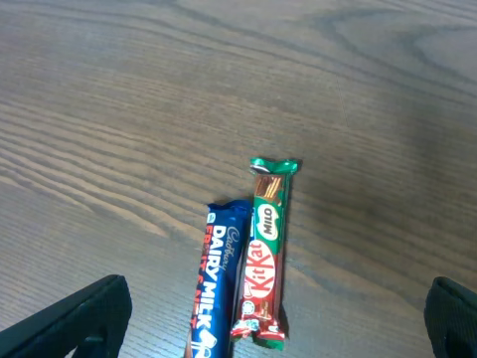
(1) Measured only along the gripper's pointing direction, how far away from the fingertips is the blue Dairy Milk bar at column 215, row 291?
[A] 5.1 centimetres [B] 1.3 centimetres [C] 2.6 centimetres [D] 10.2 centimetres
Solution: [D]
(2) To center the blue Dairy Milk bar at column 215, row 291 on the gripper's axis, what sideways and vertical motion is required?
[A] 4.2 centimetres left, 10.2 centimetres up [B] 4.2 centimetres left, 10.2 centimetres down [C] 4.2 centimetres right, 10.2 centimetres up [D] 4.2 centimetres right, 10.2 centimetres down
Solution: [B]
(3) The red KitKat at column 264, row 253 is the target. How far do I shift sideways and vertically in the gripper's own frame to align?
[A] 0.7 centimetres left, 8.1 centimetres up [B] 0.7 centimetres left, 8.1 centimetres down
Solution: [B]
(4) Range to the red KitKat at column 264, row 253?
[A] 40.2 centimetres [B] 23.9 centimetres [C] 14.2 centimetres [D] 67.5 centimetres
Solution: [B]
